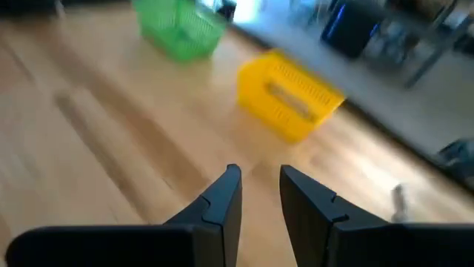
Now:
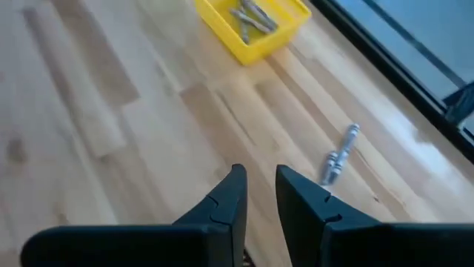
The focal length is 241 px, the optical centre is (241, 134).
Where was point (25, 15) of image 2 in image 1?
[61, 102]
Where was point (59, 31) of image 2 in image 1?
[104, 117]
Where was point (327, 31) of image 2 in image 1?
[341, 111]
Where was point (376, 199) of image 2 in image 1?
hidden
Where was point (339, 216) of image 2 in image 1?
on the gripper
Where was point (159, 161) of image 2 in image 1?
[257, 250]
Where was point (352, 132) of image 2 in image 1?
[402, 192]
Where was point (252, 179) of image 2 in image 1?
hidden
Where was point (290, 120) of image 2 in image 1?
[352, 188]
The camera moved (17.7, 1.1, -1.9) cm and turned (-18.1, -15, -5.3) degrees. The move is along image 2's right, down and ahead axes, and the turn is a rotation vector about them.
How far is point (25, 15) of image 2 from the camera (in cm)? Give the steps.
In image 1: (61, 102)
Lens distortion: small
Without the rotation = (61, 102) rotated by (18.1, 15, 5.3) degrees = (140, 16)
Parallax in x = 140 - 25 = 115 px
Pixels from centre = 140 - 241 = -101 px
Depth = (focal length * move right - pixels from centre * move ahead) / parallax = (241 * 17.7 - (-101) * (-1.9)) / 115 = (4265.7 - 191.9) / 115 = 4073.8 / 115 = 35.4 cm
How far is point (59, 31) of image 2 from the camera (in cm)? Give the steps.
In image 1: (104, 117)
Lens distortion: small
Without the rotation = (104, 117) rotated by (18.1, 15, 5.3) degrees = (177, 32)
Parallax in x = 177 - 59 = 118 px
Pixels from centre = 177 - 241 = -64 px
Depth = (focal length * move right - pixels from centre * move ahead) / parallax = (241 * 17.7 - (-64) * (-1.9)) / 118 = (4265.7 - 121.6) / 118 = 4144.1 / 118 = 35.1 cm
